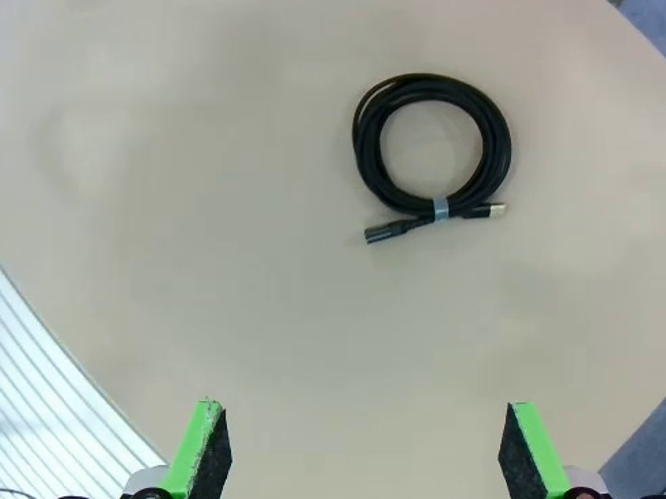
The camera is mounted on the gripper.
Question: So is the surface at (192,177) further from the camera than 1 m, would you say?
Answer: no

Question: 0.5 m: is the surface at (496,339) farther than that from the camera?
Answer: no

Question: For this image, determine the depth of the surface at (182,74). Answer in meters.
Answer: 0.422

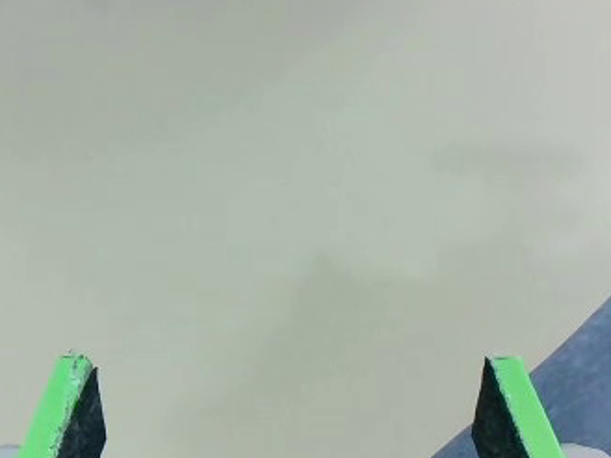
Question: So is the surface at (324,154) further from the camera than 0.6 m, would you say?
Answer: no

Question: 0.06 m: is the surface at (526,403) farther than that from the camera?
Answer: yes

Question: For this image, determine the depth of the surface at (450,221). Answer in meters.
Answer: 0.371

